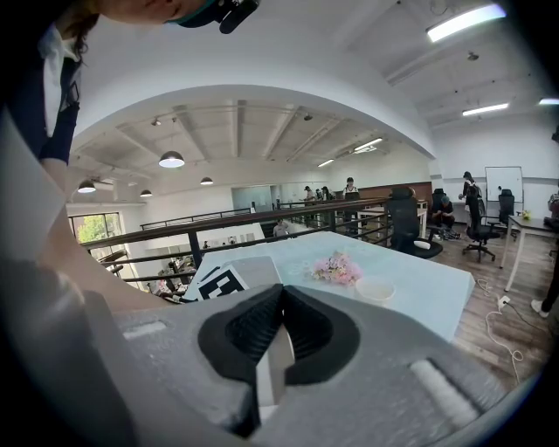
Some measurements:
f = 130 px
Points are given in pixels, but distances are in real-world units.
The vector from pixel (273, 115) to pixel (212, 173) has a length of 3.4 m.
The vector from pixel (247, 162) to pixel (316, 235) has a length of 5.2 m.
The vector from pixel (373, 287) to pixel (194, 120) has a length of 4.4 m.
